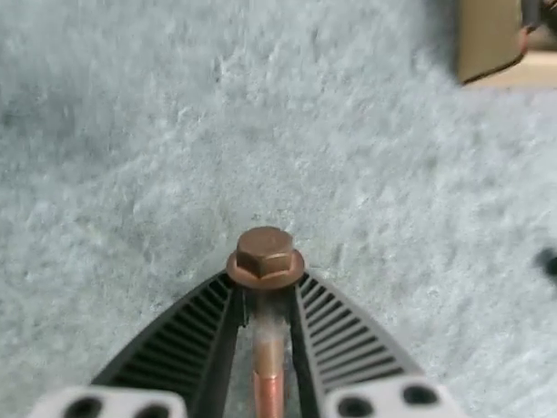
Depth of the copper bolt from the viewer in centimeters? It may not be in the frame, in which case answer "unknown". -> 11.7 cm
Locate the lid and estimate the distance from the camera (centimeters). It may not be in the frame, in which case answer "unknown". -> unknown
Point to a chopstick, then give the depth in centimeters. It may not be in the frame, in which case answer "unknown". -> unknown
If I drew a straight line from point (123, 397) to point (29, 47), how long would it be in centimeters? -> 21.8 cm
